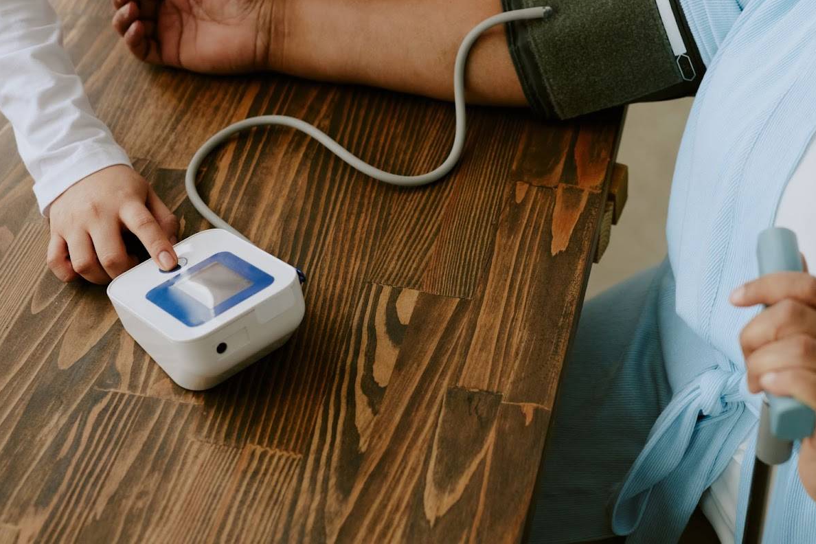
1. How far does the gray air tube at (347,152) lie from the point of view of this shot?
Roughly 121.8 cm from the viewpoint.
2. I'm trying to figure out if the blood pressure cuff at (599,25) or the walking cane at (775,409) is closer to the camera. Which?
The walking cane is closer.
